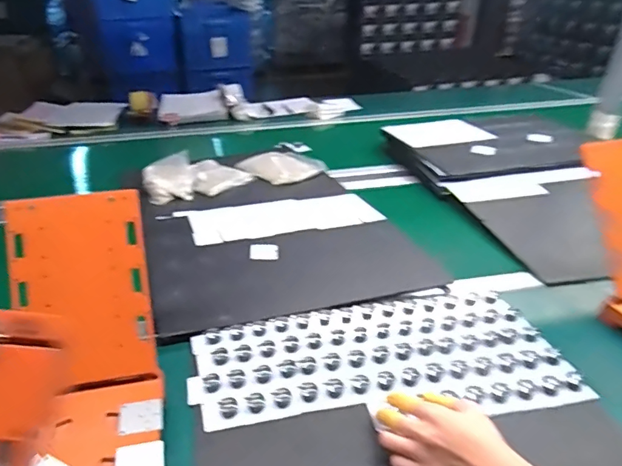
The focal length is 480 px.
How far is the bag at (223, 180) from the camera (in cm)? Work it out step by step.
Edge pixels: (193, 183), (254, 177)
Actual size ≈ 15.2 cm
Apparent size = √((254 - 193)² + (183 - 177)²) = 61 px
Distance = focal length × actual size / apparent size = 480 × 15.2 / 61 = 119.6 cm
